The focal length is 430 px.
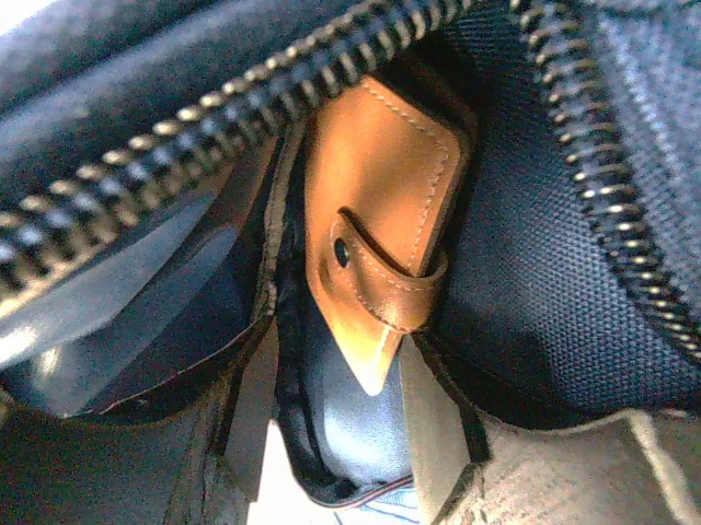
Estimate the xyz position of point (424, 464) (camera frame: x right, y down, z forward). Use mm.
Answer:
(18, 49, 105)

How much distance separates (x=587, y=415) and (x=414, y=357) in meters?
0.044

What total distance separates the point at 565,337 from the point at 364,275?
53 millimetres

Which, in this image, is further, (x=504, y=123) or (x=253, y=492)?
(x=253, y=492)

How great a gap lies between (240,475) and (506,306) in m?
0.068

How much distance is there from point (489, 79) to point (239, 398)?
8.1 cm

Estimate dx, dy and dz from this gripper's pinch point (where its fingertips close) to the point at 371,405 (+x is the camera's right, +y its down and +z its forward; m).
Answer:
(0.011, 0.030, 0.005)

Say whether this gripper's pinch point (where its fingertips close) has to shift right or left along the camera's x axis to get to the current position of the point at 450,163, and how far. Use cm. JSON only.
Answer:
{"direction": "right", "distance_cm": 2.4}

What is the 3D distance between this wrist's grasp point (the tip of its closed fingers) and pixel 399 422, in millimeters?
39

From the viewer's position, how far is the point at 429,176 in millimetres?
91

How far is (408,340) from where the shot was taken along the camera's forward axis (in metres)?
0.125

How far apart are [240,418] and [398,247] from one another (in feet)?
0.176

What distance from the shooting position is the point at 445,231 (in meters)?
0.102

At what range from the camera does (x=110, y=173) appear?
5.1 cm

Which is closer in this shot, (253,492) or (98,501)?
(98,501)

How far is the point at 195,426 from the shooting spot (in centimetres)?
6.7

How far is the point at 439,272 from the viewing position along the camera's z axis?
105 millimetres

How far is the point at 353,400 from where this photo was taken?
0.539 feet

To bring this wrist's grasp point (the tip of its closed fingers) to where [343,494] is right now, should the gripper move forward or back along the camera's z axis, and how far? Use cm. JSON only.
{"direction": "forward", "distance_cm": 4.3}

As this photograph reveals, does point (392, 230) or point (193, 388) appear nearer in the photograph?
point (193, 388)

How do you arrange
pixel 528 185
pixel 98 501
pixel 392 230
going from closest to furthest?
pixel 98 501, pixel 528 185, pixel 392 230

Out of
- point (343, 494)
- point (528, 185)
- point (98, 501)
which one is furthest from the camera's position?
point (343, 494)

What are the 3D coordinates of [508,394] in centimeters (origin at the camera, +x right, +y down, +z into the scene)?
(3.2, 2.6, 8.5)

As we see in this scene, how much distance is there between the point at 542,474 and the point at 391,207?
0.067 metres

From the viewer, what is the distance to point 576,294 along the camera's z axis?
0.256ft

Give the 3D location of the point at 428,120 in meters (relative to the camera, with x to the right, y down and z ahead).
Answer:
(0.016, -0.029, 0.086)

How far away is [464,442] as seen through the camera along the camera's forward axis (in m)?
0.070
